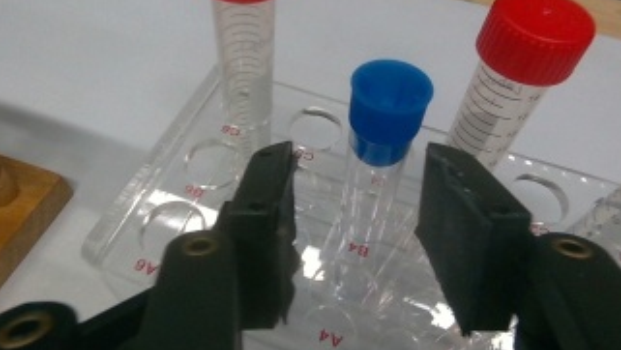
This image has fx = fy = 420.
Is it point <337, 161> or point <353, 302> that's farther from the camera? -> Point <337, 161> is the more distant one.
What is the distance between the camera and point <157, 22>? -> Maybe 27.0cm.
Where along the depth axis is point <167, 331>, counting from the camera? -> 5.3cm from the camera.
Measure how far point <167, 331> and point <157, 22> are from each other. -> That's roughly 26.1cm.
